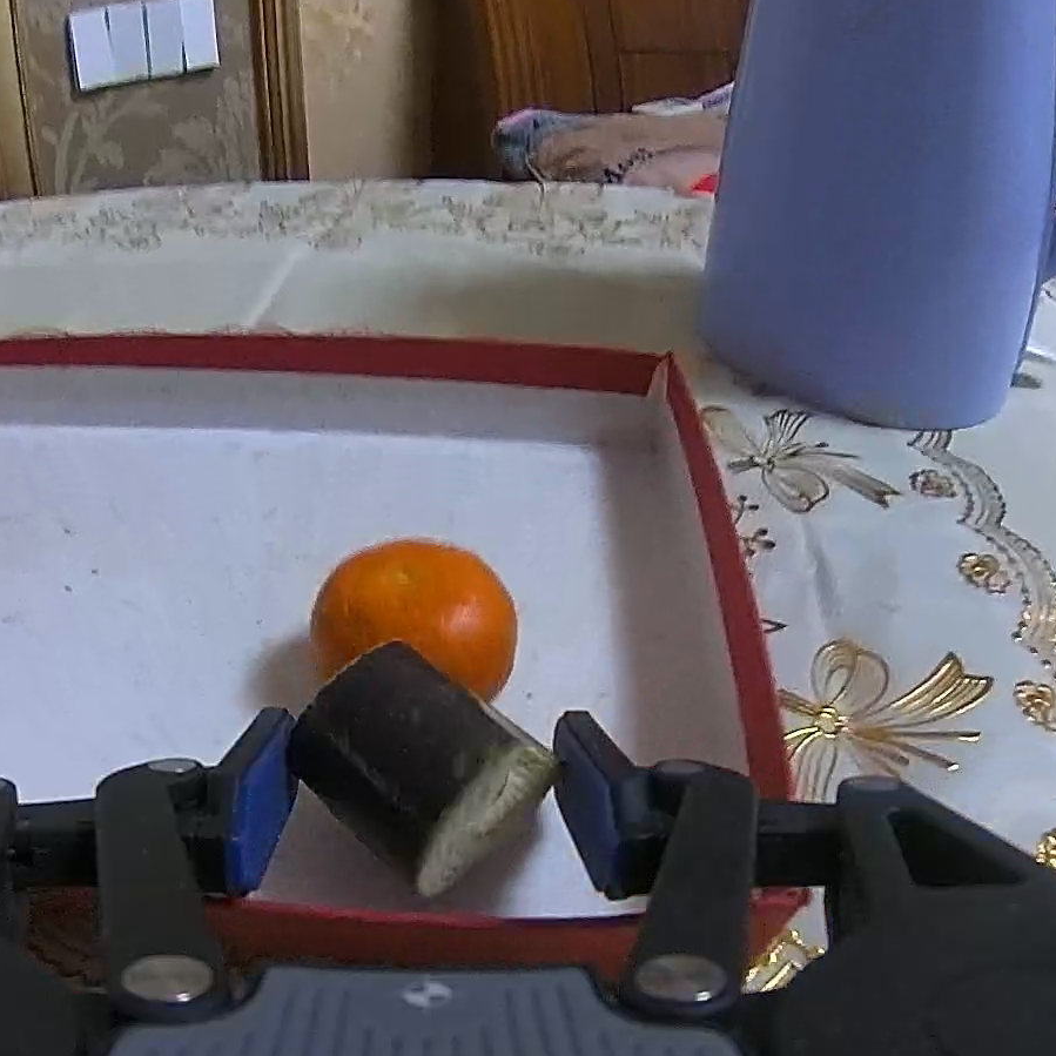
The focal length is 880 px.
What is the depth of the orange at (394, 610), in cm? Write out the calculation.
Actual span ≈ 4.2 cm
Edge pixels: (317, 600), (517, 628)
Apparent span = √((517 - 317)² + (628 - 600)²) = 202 px
Depth = focal length × actual span / apparent span = 880 × 4.2 / 202 = 18.3 cm
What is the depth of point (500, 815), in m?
0.118
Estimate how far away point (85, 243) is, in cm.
48.3
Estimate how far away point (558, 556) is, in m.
0.235
